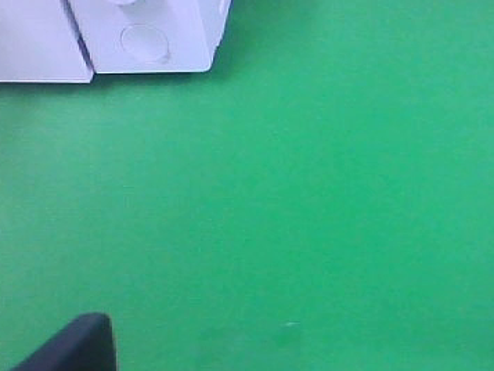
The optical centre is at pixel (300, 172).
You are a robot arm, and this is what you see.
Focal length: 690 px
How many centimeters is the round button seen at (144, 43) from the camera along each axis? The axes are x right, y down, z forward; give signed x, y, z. (-11.5, -9.4, 51.0)
